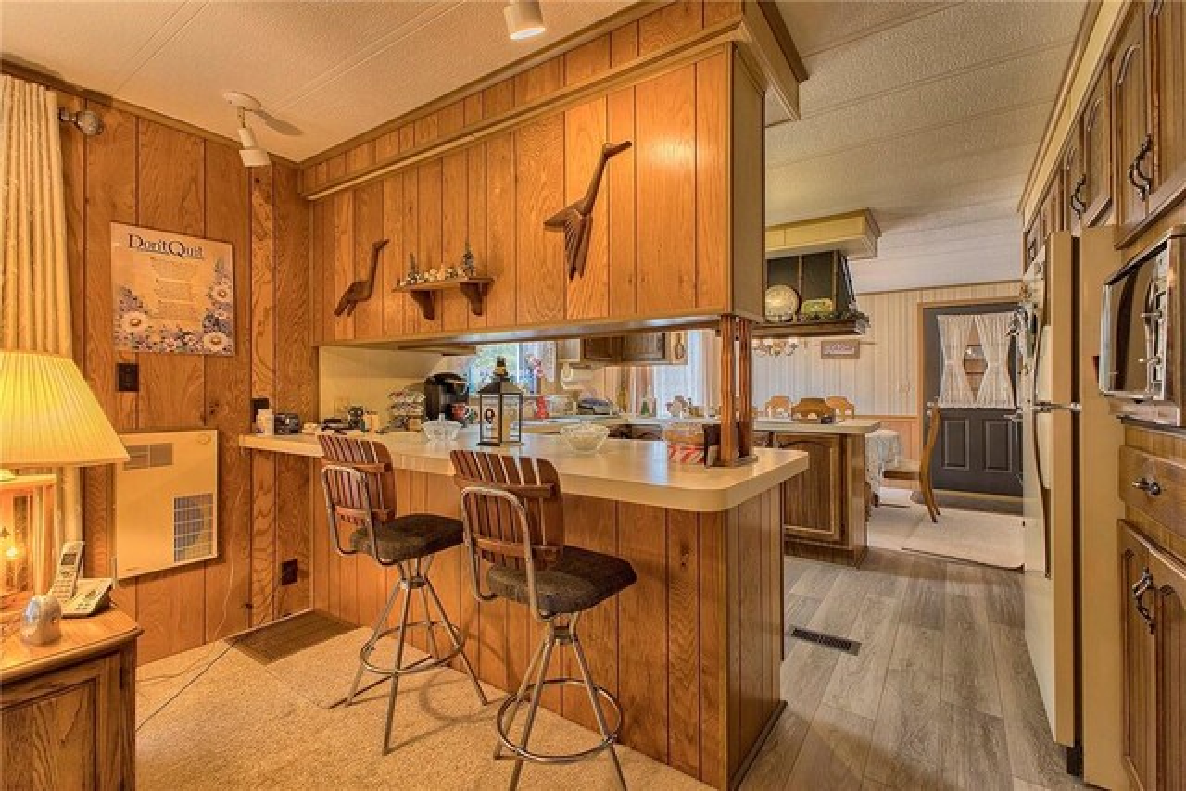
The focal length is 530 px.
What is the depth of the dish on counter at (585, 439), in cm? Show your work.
Opposite edges: (560, 434), (609, 434)
Actual span parallel to the image plane ≈ 19.7 cm
Span in pixels = 609 - 560 = 49 px
Depth = focal length × actual span / span in pixels = 530 × 19.7 / 49 = 213.1 cm
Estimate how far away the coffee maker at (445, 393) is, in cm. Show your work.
Opposite edges: (445, 371), (446, 419)
Actual span parallel to the image plane ≈ 29.5 cm
Span in pixels = √((446 - 445)² + (419 - 371)²) = 48 px
Depth = focal length × actual span / span in pixels = 530 × 29.5 / 48 = 325.7 cm
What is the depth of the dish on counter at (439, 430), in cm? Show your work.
Opposite edges: (422, 426), (462, 428)
Actual span parallel to the image plane ≈ 19.5 cm
Span in pixels = √((462 - 422)² + (428 - 426)²) = 40 px
Depth = focal length × actual span / span in pixels = 530 × 19.5 / 40 = 258.4 cm
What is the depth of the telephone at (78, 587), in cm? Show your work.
Opposite edges: (81, 540), (81, 617)
Actual span parallel to the image plane ≈ 21.2 cm
Span in pixels = 617 - 540 = 77 px
Depth = focal length × actual span / span in pixels = 530 × 21.2 / 77 = 145.9 cm
